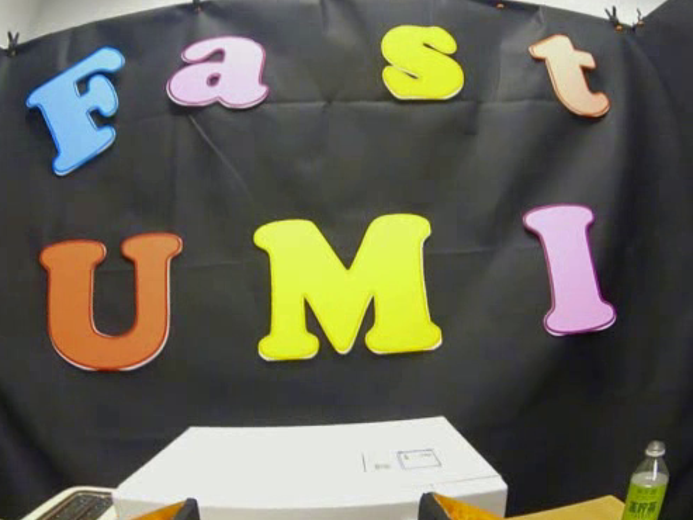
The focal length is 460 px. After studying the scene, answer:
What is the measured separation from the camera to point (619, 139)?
867 millimetres

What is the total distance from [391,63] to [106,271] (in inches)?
30.40

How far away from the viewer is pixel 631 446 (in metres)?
0.733

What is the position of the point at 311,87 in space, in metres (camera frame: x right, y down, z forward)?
(-0.069, -0.420, 0.894)

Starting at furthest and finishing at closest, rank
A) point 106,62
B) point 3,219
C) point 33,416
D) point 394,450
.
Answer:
point 106,62 > point 3,219 > point 33,416 > point 394,450

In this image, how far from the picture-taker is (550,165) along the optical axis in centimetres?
87.2

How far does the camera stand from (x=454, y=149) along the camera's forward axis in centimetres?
88.3

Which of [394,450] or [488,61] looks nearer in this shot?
[394,450]

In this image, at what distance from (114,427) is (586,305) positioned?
0.948 meters

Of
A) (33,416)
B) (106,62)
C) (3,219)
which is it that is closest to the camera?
(33,416)

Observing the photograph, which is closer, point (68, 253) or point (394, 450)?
point (394, 450)

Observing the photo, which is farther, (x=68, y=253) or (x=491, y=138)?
(x=491, y=138)

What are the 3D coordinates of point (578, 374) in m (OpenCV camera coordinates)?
(0.467, 0.244, 0.783)

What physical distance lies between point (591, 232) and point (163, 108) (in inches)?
36.86

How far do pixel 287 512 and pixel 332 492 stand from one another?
0.159 ft

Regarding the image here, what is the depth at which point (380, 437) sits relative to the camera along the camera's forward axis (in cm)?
53.7

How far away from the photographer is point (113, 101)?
85.1cm

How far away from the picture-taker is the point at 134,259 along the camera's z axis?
2.574ft

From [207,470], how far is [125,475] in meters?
0.400

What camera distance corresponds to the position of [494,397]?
0.758 m

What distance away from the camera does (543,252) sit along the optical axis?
32.59 inches

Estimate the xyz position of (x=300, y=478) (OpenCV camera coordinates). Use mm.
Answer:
(-45, 249, 401)

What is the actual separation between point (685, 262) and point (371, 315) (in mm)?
715
